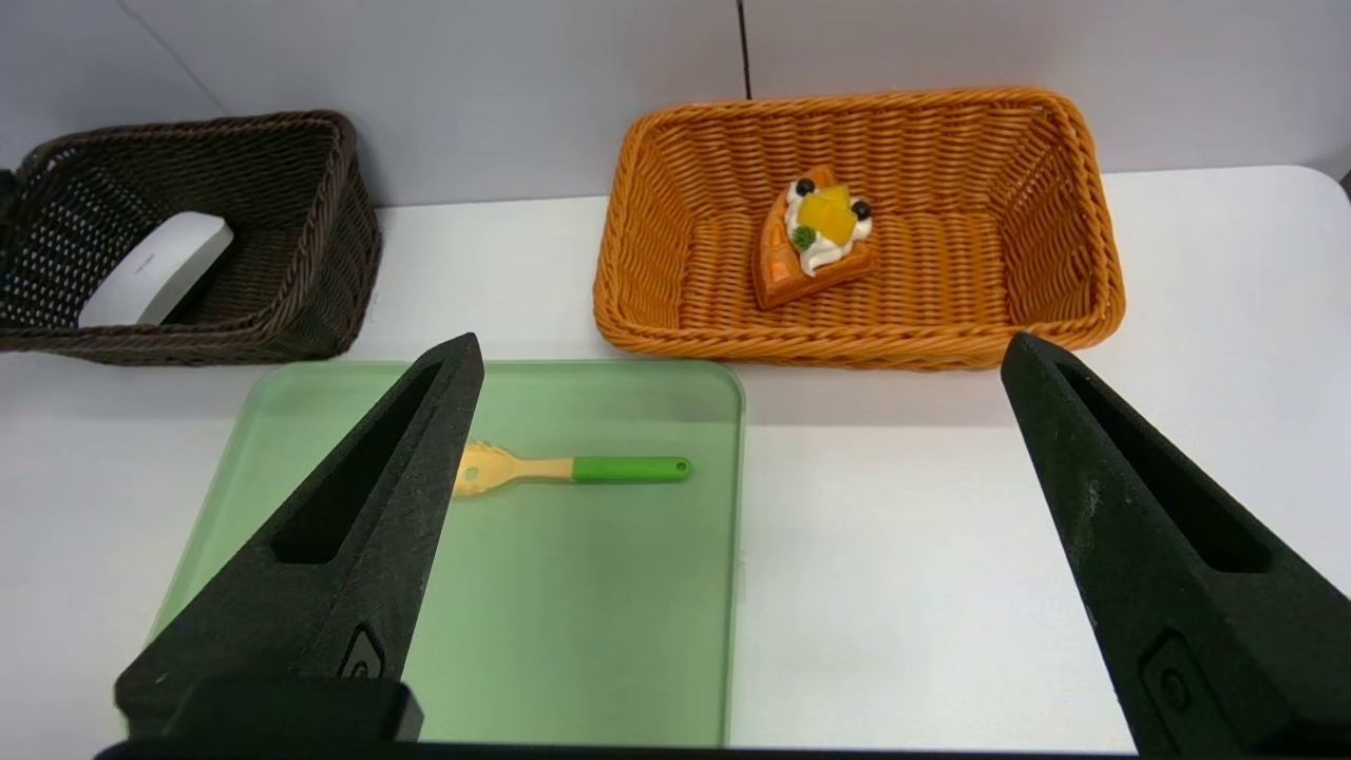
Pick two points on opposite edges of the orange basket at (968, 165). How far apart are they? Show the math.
Real size: about 29.7 cm
Opposite edges: (600, 248), (1109, 221)
Size in pixels = sqrt((1109 - 600)^2 + (248 - 221)^2) = 510 px
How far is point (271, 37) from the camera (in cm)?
46.2
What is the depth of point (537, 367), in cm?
49.5
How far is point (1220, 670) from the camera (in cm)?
6.4
